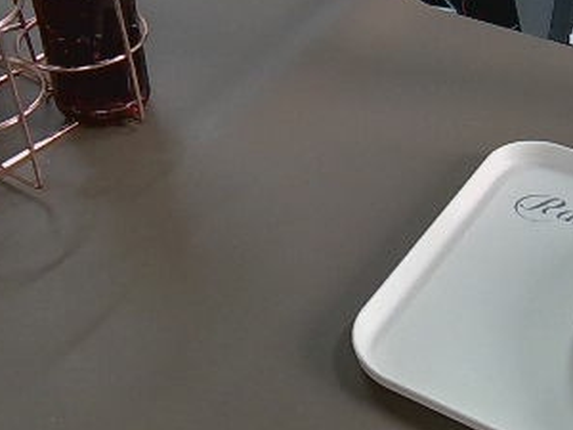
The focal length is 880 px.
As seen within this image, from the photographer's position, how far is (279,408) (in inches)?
16.97

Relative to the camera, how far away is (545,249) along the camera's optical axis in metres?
0.500

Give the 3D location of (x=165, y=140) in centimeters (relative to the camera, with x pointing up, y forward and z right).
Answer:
(5.0, 60.5, -8.1)

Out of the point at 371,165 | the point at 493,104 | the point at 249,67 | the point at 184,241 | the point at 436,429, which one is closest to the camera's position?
the point at 436,429

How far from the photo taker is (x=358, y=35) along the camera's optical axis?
0.696 m

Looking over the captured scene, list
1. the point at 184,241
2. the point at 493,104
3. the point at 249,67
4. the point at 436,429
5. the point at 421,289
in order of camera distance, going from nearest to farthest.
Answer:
the point at 436,429
the point at 421,289
the point at 184,241
the point at 493,104
the point at 249,67

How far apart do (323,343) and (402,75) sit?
26.4 centimetres

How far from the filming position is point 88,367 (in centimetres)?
45.9

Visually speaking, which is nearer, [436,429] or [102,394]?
[436,429]

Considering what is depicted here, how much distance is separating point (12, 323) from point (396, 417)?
0.214 m

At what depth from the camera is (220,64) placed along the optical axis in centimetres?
67.5

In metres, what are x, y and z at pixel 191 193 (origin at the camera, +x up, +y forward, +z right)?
(0.013, 0.561, -0.059)

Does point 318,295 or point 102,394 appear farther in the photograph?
point 318,295

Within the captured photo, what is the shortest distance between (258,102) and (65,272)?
19.7 cm

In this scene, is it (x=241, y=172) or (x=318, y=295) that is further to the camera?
(x=241, y=172)

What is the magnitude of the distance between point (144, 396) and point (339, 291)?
0.120 m

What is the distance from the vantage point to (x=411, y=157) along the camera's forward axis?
22.70 inches

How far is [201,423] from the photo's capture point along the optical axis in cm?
42.8

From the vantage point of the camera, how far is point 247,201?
55.3 centimetres

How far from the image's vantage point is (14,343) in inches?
18.70

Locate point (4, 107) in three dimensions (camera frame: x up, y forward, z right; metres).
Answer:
(0.076, 0.649, -0.201)

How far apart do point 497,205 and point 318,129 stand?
0.462 feet

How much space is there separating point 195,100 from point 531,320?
30.0 centimetres
